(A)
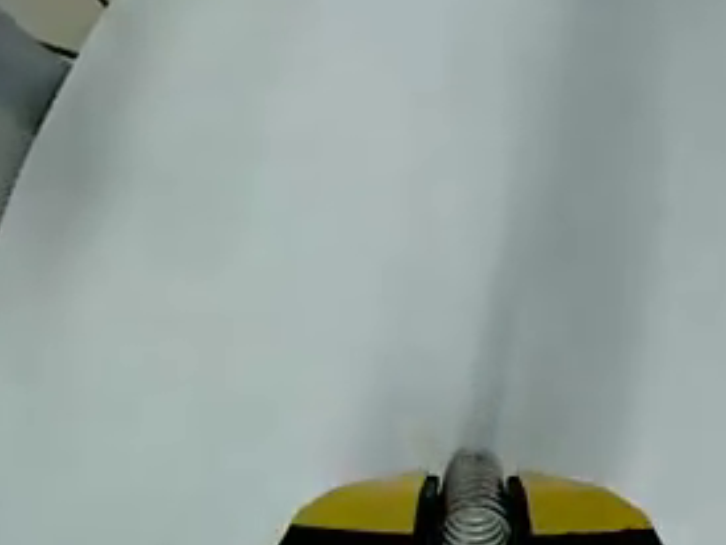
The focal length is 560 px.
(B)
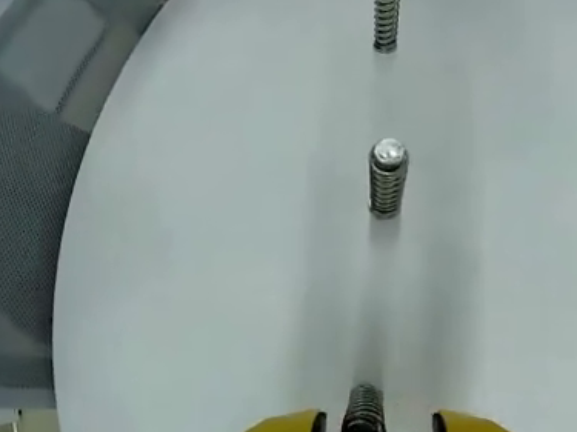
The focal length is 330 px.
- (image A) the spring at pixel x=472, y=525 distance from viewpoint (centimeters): 10.2
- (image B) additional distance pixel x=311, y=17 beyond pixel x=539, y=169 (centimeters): 8.5
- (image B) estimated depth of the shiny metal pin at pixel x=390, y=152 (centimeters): 11.5
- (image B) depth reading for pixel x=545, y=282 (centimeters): 13.1
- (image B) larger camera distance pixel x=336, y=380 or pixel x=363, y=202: pixel x=363, y=202
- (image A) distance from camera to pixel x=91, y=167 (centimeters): 25.5
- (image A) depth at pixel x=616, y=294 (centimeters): 19.5
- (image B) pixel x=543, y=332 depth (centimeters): 12.3
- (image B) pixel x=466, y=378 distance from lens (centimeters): 12.8
